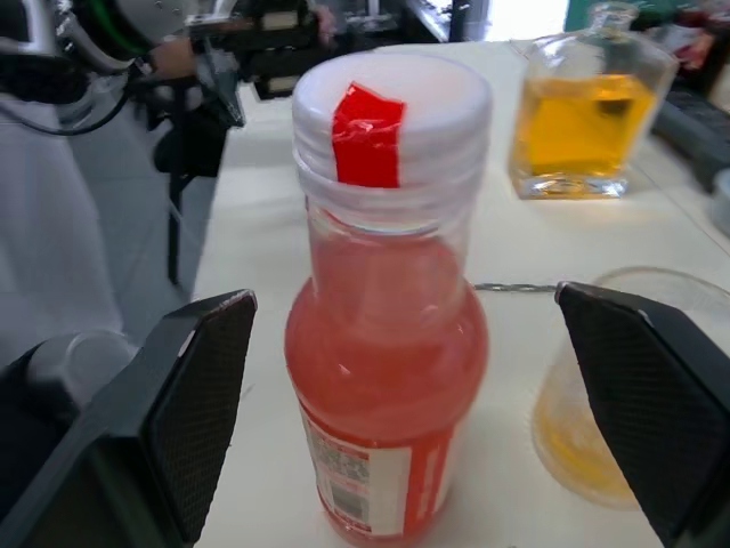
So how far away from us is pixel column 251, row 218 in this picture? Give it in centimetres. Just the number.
36.4
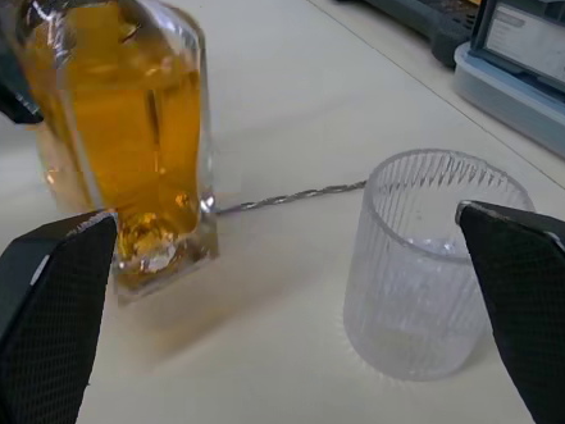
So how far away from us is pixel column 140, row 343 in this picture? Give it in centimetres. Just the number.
25.9
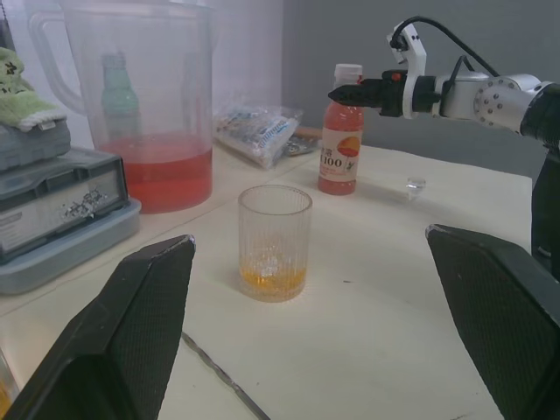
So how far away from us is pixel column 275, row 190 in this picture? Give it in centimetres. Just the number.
34.6
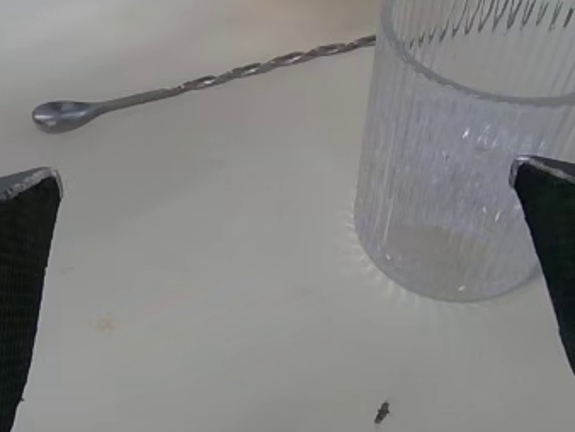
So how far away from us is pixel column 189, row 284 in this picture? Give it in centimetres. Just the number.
23.6
